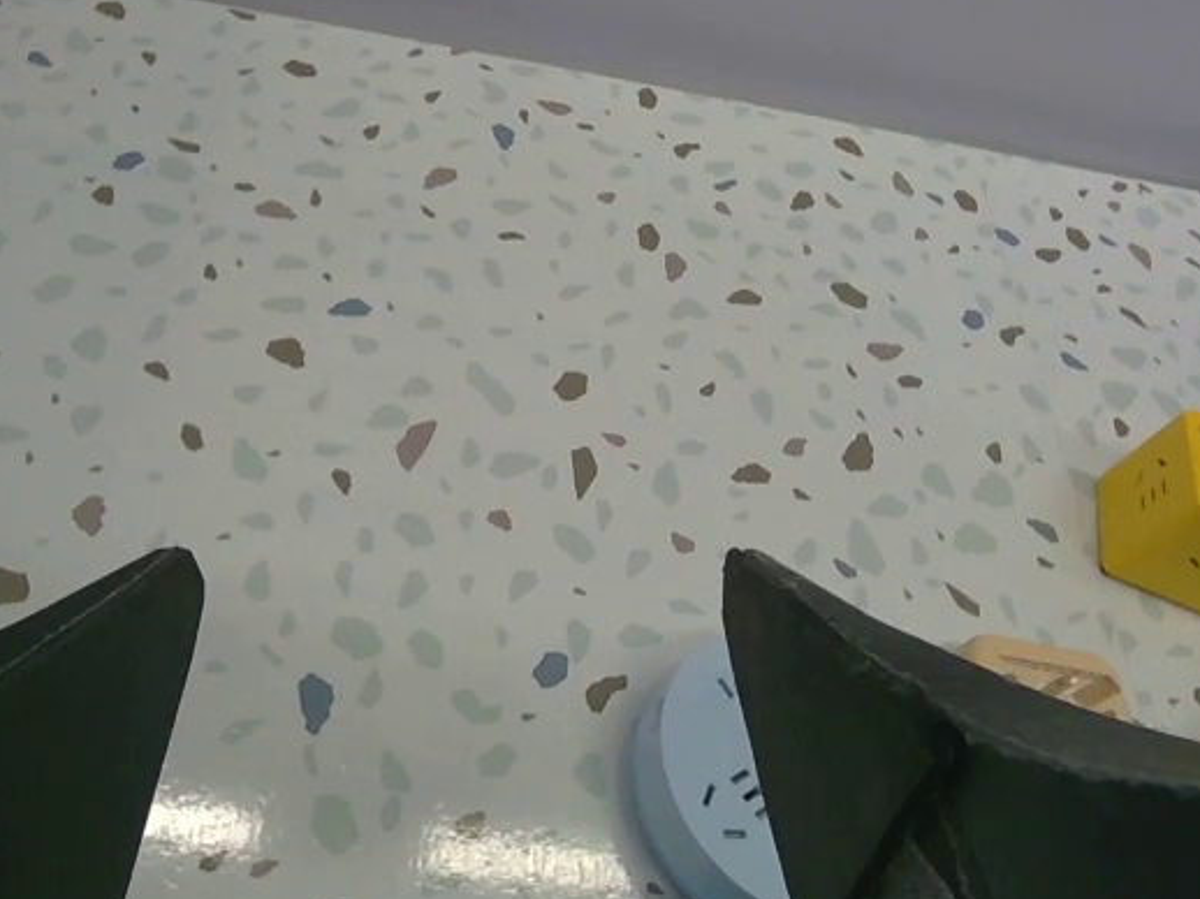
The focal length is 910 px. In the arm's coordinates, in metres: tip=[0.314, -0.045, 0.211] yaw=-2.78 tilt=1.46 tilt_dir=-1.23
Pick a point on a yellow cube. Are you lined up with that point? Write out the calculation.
Yellow cube: at (1166, 503)
Going straight down, the gripper lands at: (395, 822)
Error right in the picture ≈ 0.319 m
Error up in the picture ≈ 0.124 m
Picture right, in the arm's axes = (cos(yaw), sin(yaw)) = (cos(-2.78), sin(-2.78)) = (-0.935, -0.354)
Picture up, in the arm's axes = (-sin(yaw), cos(yaw)) = (0.354, -0.935)
Move = error right × picture right + error up × picture up = 0.319 × (-0.935, -0.354) + 0.124 × (0.354, -0.935) = (-0.254, -0.229) m
New position = tip + move = (0.314, -0.045) + (-0.254, -0.229) = (0.060, -0.274) m
Distance to move = √((-0.254)² + (-0.229)²) = 0.342 m
Lined up (within 0.02 m)? 0.342 ≥ 0.02, so no
